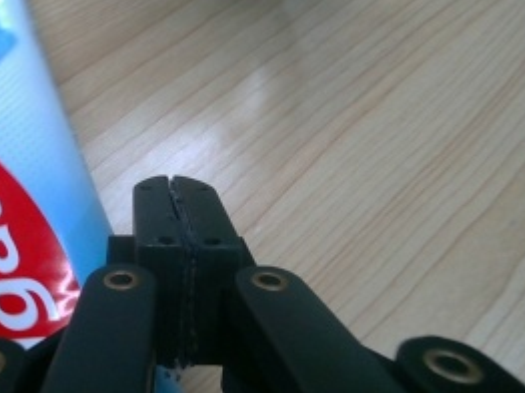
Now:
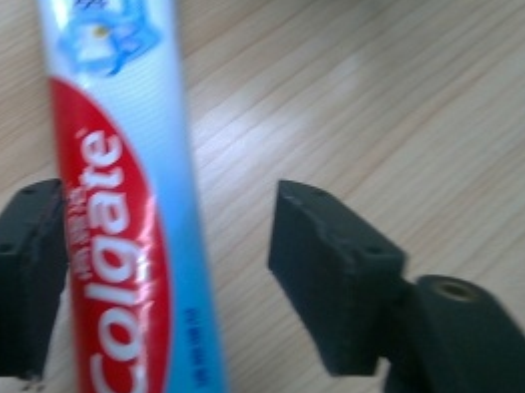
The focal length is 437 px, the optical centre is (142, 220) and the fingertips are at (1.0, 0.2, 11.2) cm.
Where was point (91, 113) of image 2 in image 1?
out of view
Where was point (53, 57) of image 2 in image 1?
out of view
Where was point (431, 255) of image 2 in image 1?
[347, 286]
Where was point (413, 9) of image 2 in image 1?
[321, 21]
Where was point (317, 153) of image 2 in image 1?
[221, 177]
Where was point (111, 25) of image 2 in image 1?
out of view
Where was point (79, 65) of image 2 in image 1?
out of view
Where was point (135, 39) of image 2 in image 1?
out of view
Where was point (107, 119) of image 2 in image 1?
out of view
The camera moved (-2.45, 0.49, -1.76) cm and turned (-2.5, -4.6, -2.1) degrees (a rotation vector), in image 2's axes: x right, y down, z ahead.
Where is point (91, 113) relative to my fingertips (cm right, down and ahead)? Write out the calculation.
In image 1: out of view, so can't triangulate
Depth ≈ 12.2 cm
Right of the camera = (x - centre x) × depth / focal length = (91 - 142) × 12.2 / 437 = -1.4 cm
Down from the camera = (y - centre y) × depth / focal length = (113 - 220) × 12.2 / 437 = -3.0 cm
From the fingertips = (right, down, depth) - fingertips = (-1.4, -3.0, 12.2) - (1.0, 0.2, 11.2) = (-2.4, -3.2, 1.0) cm
Between the fingers? no
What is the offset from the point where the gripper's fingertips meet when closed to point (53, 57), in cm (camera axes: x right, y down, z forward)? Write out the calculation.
In image 1: out of view, so can't triangulate
Depth ≈ 13.3 cm
Right of the camera = (x - centre x) × depth / focal length = (53 - 142) × 13.3 / 437 = -2.7 cm
Down from the camera = (y - centre y) × depth / focal length = (57 - 220) × 13.3 / 437 = -5.0 cm
From the fingertips = (right, down, depth) - fingertips = (-2.7, -5.0, 13.3) - (1.0, 0.2, 11.2) = (-3.7, -5.2, 2.1) cm
Between the fingers? no
